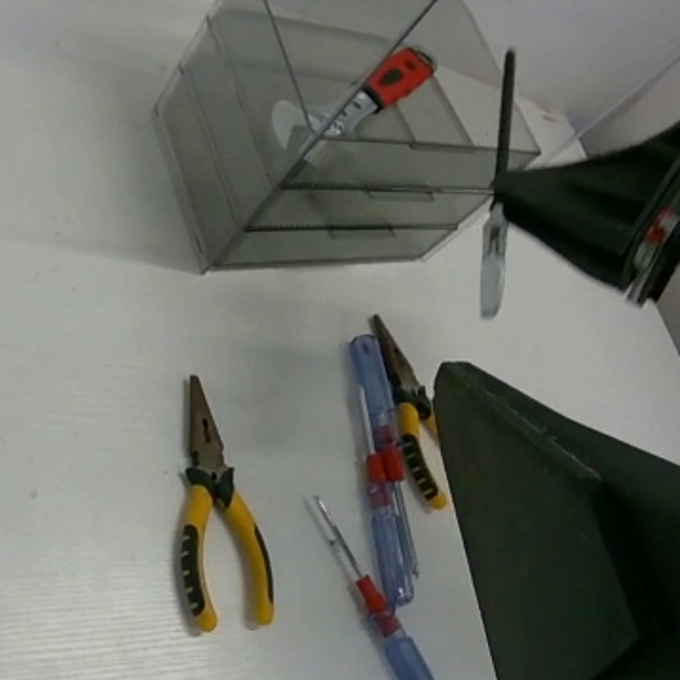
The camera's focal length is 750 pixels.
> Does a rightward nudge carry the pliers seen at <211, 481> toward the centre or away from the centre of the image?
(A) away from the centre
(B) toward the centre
B
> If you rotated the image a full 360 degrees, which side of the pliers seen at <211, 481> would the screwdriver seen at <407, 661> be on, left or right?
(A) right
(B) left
A
